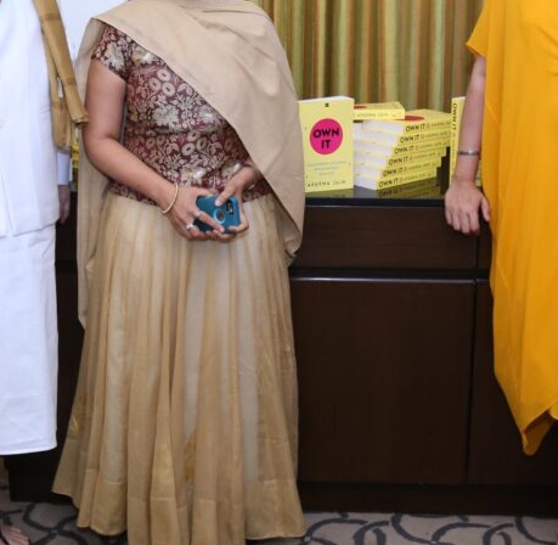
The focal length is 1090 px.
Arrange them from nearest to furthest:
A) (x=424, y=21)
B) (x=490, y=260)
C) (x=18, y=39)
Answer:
1. (x=18, y=39)
2. (x=490, y=260)
3. (x=424, y=21)

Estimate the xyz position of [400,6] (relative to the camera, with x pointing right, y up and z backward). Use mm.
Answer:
(344, 750, -3045)

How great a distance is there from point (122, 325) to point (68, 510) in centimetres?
71

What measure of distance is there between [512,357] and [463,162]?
17.3 inches

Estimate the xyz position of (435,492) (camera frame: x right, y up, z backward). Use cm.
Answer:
(39, -55, -278)

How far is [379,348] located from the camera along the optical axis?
265 cm

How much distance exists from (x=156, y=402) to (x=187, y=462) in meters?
0.16

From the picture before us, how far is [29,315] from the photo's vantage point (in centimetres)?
227

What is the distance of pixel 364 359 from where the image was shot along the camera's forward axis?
2.66 meters

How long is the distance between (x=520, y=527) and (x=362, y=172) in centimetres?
96

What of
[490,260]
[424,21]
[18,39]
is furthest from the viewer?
[424,21]

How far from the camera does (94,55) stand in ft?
7.35

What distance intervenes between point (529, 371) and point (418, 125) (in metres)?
0.70

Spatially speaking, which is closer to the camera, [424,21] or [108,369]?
[108,369]

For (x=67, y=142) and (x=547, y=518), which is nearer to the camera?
(x=67, y=142)

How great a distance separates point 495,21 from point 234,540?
126 cm

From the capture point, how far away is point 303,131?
8.61ft

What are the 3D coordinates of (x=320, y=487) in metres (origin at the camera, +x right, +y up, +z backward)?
(0.10, -0.54, -2.79)

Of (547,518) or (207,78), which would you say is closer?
(207,78)

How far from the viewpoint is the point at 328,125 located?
2638mm

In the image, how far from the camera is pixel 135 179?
87.7 inches

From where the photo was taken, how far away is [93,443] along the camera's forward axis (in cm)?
242

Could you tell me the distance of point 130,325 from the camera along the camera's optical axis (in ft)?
7.62
